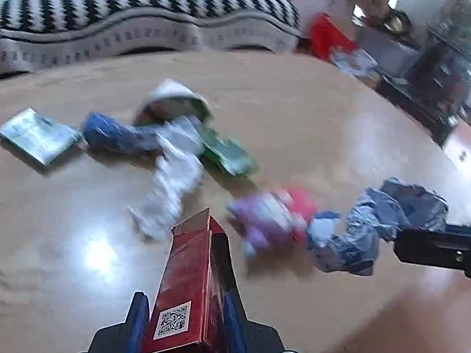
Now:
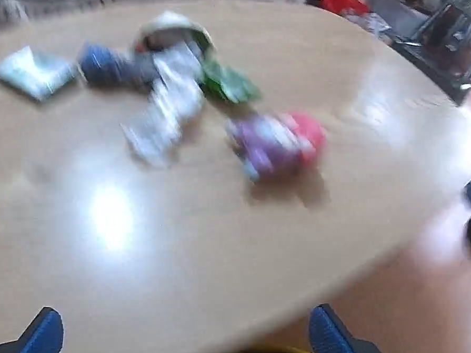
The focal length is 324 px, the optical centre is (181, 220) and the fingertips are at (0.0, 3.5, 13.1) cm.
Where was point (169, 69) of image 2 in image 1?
[170, 142]
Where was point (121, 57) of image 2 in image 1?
[123, 127]
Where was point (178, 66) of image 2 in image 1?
[178, 139]
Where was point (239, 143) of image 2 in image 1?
[238, 221]
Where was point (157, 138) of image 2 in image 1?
[161, 217]
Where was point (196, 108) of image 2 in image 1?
[196, 182]
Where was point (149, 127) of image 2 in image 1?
[153, 204]
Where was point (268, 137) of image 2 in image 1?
[265, 215]
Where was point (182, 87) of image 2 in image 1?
[183, 161]
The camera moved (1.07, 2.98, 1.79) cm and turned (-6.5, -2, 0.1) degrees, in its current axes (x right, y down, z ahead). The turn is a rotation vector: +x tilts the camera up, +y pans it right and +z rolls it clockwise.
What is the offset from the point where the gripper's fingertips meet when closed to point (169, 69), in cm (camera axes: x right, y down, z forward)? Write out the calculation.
Match in image 1: (170, 142)
Lens distortion: too large to triangulate
Estimated depth ≈ 26.9 cm
Right of the camera ≈ -1.1 cm
Down from the camera ≈ -13.6 cm
From the fingertips = (right, down, depth) − fingertips = (-1.1, -13.6, 26.9) − (0.0, 3.5, 13.1) = (-1.1, -17.1, 13.8) cm
Between the fingers? no
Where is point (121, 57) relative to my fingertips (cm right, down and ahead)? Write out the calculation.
Match in image 1: (123, 127)
Lens distortion: too large to triangulate
Estimated depth ≈ 29.7 cm
Right of the camera ≈ -6.2 cm
Down from the camera ≈ -16.7 cm
From the fingertips = (right, down, depth) − fingertips = (-6.2, -16.7, 29.7) − (0.0, 3.5, 13.1) = (-6.2, -20.2, 16.6) cm
Between the fingers? no
